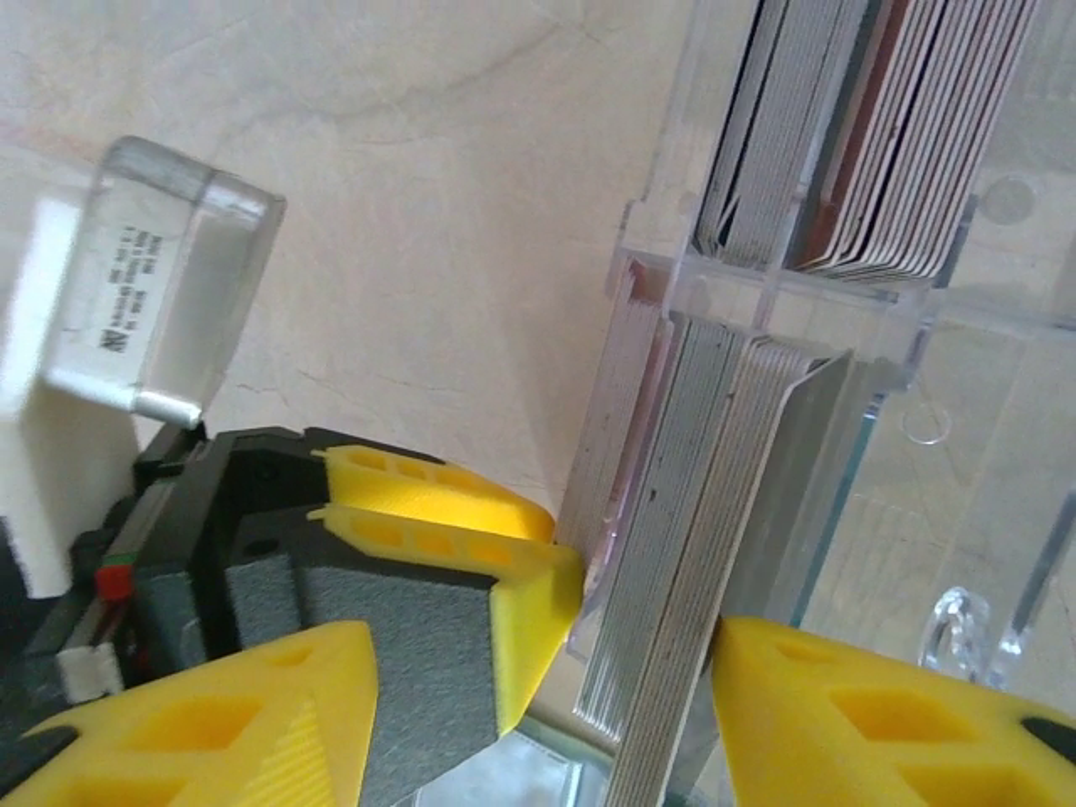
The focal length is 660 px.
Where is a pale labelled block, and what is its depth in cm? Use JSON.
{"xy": [153, 286], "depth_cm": 10.2}
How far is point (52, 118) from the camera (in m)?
0.369
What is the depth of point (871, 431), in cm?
16.4
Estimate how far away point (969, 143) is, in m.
0.082
